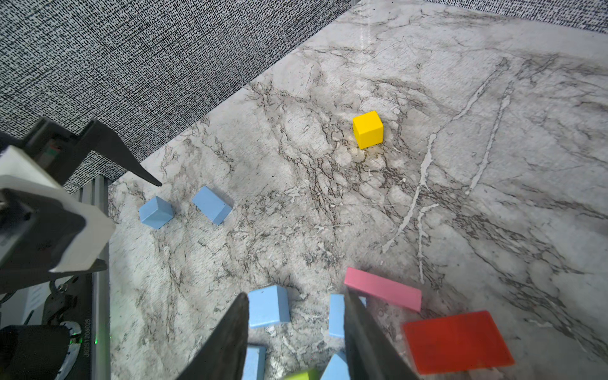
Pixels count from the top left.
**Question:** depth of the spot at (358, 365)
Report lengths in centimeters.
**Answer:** 7.7 centimeters.

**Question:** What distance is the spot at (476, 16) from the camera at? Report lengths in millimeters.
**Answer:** 361 millimeters.

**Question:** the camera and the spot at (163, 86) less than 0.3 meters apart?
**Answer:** No.

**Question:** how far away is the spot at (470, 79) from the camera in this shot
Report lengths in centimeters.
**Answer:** 30.0 centimeters.

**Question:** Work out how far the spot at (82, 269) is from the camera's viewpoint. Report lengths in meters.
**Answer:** 0.126 meters.

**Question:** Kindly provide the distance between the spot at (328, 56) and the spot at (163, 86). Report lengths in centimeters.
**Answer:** 35.1 centimeters.

